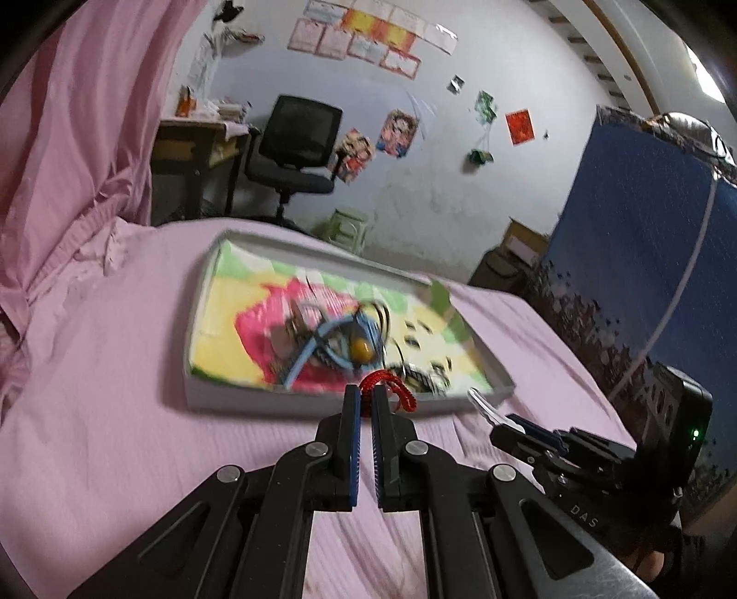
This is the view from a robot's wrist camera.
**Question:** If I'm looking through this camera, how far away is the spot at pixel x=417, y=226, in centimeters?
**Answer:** 230 cm

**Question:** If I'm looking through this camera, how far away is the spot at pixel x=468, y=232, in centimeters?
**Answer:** 246 cm

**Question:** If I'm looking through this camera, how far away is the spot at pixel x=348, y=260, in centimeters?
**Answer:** 41 cm

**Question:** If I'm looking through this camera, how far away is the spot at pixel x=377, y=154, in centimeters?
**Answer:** 184 cm

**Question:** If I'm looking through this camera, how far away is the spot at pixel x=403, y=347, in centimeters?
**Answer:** 33 cm

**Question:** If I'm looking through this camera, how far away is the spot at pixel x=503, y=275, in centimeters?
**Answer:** 142 cm

